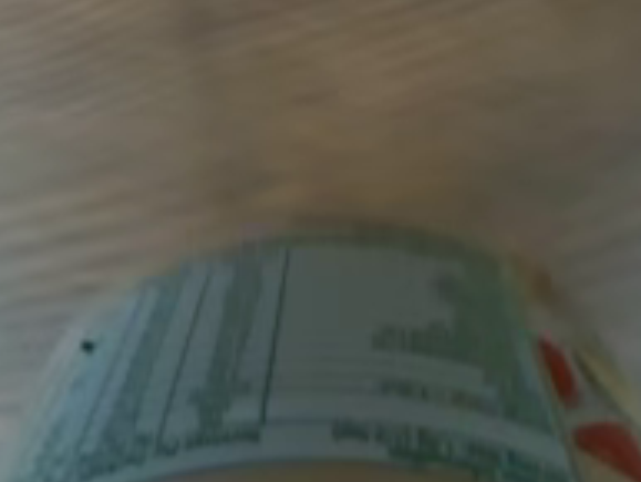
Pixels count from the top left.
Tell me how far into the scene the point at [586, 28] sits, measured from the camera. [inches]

Roughly 5.9 inches.

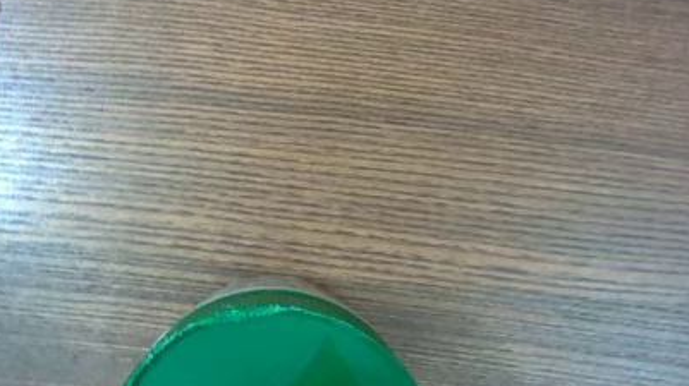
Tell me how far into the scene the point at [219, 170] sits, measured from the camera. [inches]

Roughly 7.4 inches.

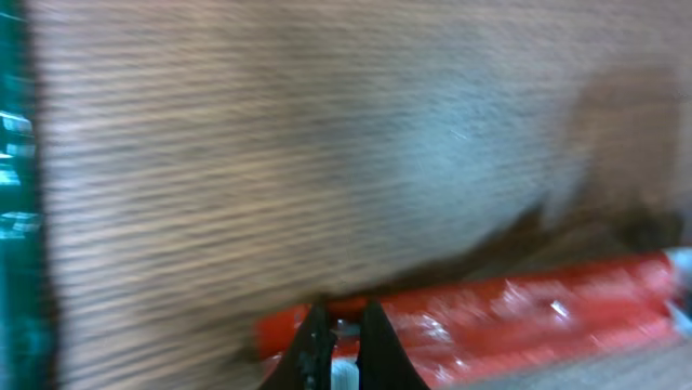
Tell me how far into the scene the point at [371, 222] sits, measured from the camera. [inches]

Roughly 4.0 inches.

